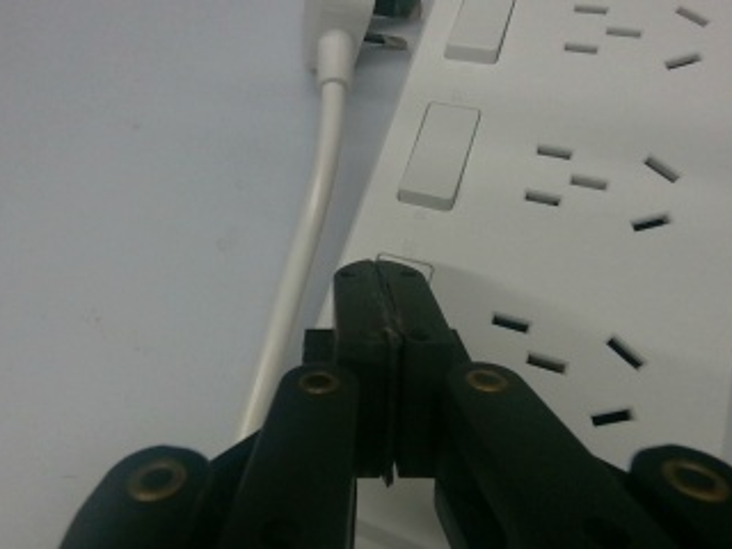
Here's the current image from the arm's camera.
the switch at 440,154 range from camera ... 0.129 m
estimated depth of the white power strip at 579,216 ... 0.118 m
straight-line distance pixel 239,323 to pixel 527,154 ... 0.093 m
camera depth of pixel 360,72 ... 0.170 m
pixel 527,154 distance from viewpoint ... 0.125 m
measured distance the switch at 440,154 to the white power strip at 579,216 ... 0.036 m
